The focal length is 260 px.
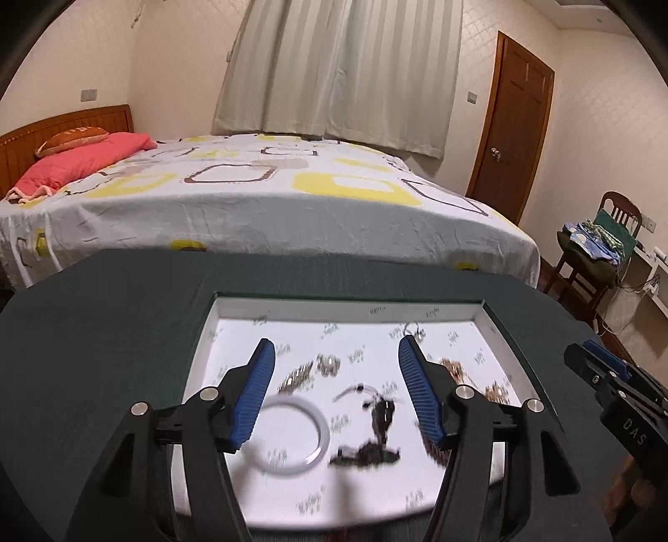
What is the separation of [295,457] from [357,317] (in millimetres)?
163

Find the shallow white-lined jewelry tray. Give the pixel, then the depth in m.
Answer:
[346,308], 0.271 m

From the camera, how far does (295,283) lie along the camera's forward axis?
359 mm

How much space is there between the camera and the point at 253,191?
42.4cm

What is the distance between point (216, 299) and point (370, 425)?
189 mm

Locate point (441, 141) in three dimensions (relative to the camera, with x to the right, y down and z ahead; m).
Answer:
(0.777, -1.030, 1.609)

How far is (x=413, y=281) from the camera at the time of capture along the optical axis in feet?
1.35

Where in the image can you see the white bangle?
(289, 435)

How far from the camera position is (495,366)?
0.811 ft

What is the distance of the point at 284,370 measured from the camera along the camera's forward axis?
0.22 m

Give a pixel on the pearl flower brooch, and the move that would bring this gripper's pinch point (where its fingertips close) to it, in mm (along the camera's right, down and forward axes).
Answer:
(327, 366), offset (-9, 47, 99)

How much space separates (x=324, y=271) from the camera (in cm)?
39.7

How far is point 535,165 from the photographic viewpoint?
1755 millimetres

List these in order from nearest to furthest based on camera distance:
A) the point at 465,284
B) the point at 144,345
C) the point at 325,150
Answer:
1. the point at 144,345
2. the point at 465,284
3. the point at 325,150

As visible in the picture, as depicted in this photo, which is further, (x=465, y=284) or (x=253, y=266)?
(x=465, y=284)

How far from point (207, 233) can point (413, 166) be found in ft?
5.69

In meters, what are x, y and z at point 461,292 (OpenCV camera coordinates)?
(0.209, 0.022, 0.397)

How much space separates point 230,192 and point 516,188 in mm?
2496

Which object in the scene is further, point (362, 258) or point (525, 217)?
point (525, 217)

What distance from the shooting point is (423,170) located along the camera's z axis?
5.832 ft
